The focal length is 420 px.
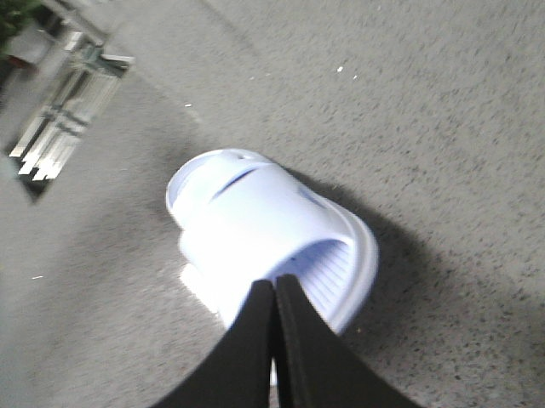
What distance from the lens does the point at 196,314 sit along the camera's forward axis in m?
0.382

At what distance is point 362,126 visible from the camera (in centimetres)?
35.7

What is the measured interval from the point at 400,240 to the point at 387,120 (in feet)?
0.360

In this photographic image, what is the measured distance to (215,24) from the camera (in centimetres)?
66.1

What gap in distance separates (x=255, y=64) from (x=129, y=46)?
48.7 centimetres

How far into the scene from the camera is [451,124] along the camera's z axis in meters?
0.303

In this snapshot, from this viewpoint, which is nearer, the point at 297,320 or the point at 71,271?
the point at 297,320

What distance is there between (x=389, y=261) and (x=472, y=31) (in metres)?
0.196

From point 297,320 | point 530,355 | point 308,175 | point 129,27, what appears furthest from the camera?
point 129,27

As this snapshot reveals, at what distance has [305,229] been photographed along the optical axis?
0.785 ft

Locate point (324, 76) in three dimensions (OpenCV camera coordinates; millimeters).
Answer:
(50, -121, 422)

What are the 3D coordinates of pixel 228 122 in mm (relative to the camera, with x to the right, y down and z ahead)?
(-56, -87, 498)

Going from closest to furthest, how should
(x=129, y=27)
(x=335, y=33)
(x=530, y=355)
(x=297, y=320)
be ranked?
(x=297, y=320) < (x=530, y=355) < (x=335, y=33) < (x=129, y=27)

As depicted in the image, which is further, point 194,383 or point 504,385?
point 504,385

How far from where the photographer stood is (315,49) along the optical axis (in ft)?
1.488

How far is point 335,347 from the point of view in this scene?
78mm

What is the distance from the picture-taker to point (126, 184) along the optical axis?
0.593 m

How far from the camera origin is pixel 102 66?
39.07 inches

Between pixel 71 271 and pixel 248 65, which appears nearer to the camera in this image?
pixel 248 65

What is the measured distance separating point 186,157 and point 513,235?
38.3 cm

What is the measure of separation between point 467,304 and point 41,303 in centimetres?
56.3

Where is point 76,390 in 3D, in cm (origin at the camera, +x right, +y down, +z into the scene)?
(-20.9, 20.5, 44.0)

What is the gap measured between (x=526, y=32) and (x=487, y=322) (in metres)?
0.207
